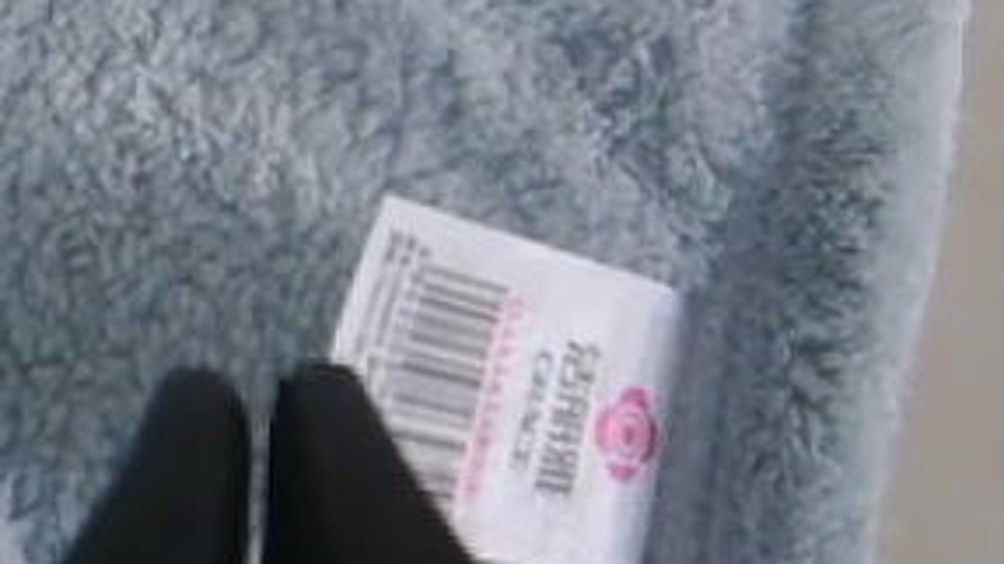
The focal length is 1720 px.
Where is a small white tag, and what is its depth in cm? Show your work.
Location: (508, 359)
Edge pixels: (335, 345), (658, 449)
Apparent span = √((658 − 335)² + (449 − 345)²) = 339 px
True span ≈ 3.6 cm
Depth = focal length × true span ÷ apparent span = 1720 × 3.6 ÷ 339 = 18.3 cm
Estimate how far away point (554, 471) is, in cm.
18.0
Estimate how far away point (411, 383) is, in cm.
17.9
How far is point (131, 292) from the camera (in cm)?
17.7
